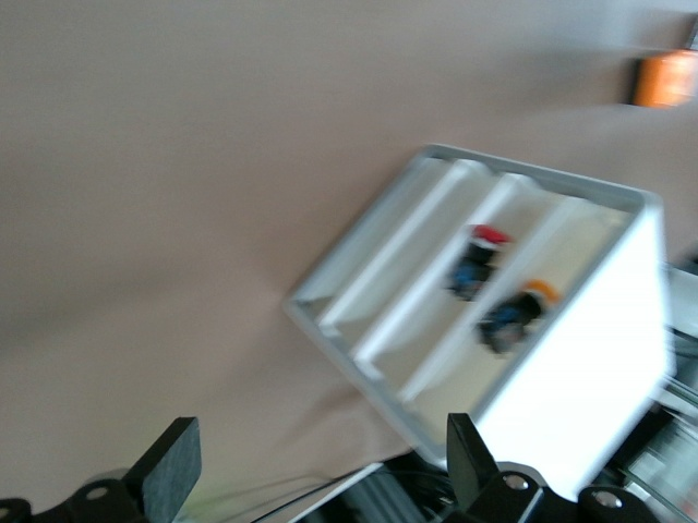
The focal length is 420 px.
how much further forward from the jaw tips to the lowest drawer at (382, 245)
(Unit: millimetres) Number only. 312
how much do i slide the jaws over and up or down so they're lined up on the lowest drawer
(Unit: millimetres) 43 to the right, 58 up
